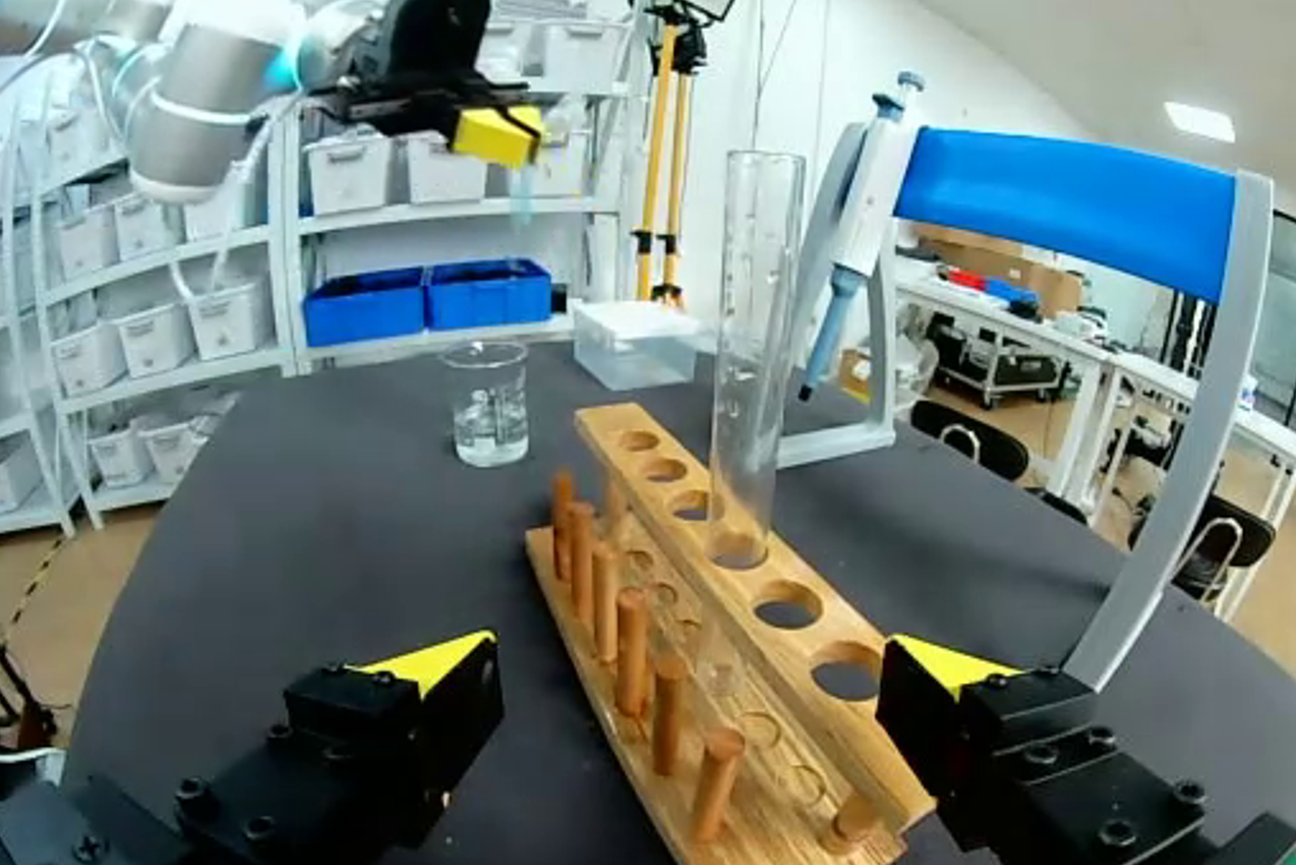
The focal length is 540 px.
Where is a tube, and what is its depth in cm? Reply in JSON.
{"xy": [766, 182], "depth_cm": 11.8}
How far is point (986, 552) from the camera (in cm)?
32.8
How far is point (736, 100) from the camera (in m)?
2.21
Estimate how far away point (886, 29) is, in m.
2.36
